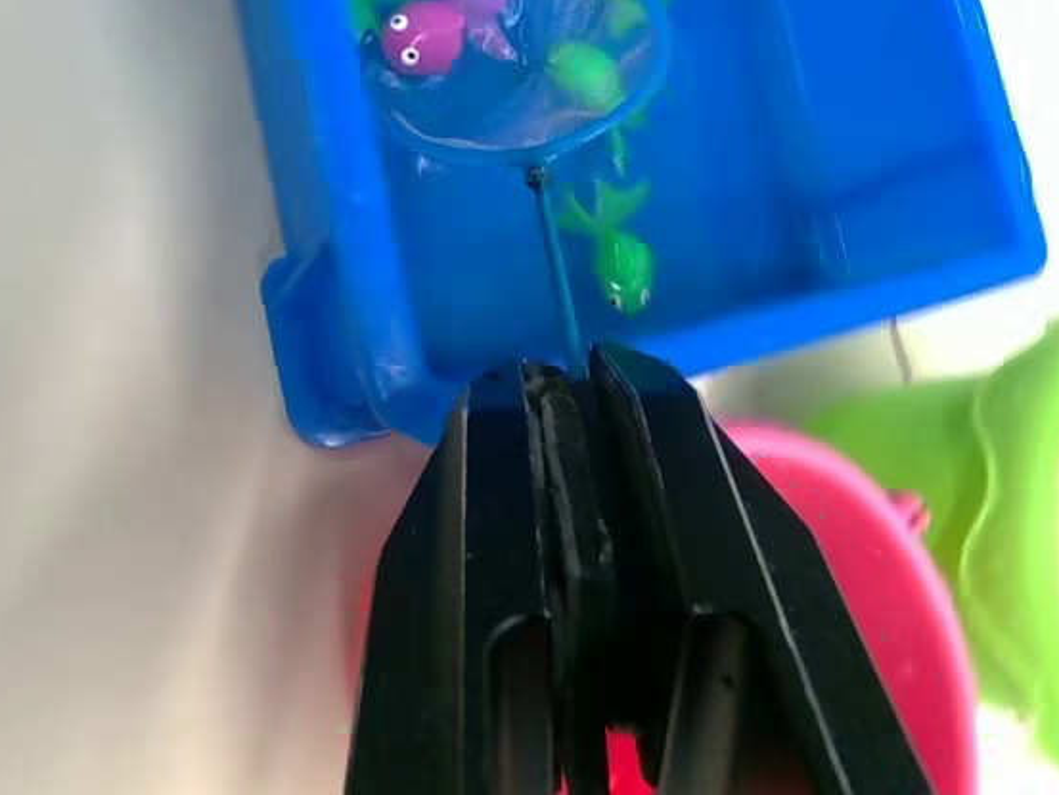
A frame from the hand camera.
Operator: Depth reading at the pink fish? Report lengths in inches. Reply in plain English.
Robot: It's about 7.8 inches away.
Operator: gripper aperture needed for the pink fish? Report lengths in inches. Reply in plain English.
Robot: About 0.9 inches across.
